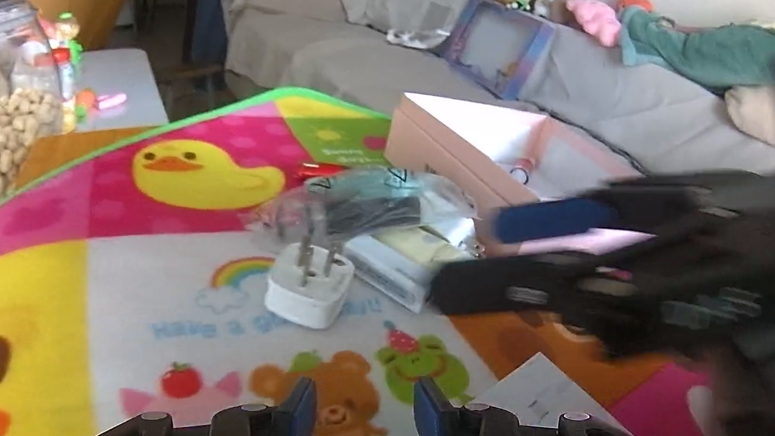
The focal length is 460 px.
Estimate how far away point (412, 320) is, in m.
0.26
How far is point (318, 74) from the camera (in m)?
1.12
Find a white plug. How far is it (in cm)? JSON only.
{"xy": [309, 280], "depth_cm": 23.2}
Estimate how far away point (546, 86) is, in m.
1.20
